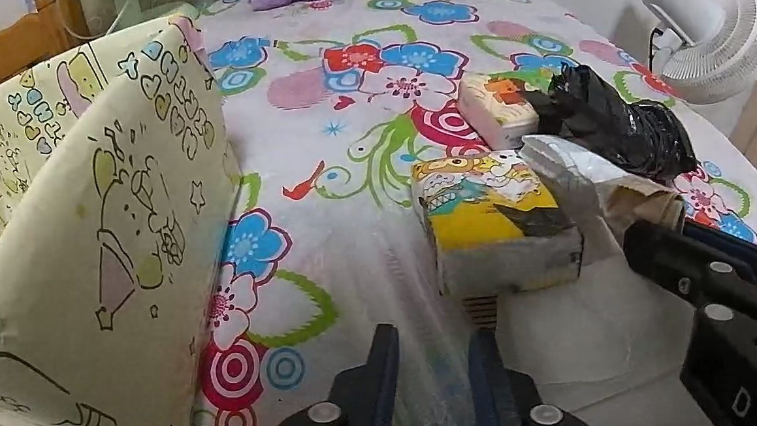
> How far is the yellow patterned box at (499,232) to the white fan at (717,49) in centimeters? A rough figure will do.
70
> Compare the depth of the white fan at (717,49) and the yellow patterned box at (499,232). Which is farther?
white fan
> From this photo, how wide is the yellow patterned box at (499,232) in centimeters? A rough figure will do.
5
